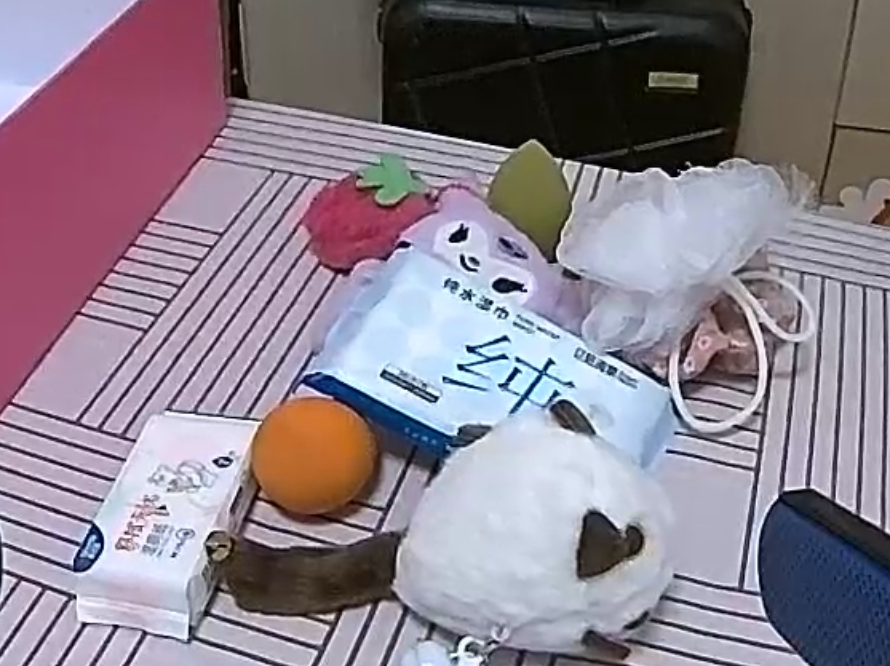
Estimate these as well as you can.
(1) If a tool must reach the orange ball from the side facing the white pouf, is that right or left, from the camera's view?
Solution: right
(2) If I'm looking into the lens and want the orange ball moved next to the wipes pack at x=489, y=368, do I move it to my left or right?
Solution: left
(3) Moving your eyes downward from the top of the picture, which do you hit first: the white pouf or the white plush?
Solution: the white pouf
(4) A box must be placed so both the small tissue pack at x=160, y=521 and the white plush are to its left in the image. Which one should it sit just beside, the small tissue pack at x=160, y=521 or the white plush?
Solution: the white plush
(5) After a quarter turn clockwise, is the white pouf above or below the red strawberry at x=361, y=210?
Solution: below
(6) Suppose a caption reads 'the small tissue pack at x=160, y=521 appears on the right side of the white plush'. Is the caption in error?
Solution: yes
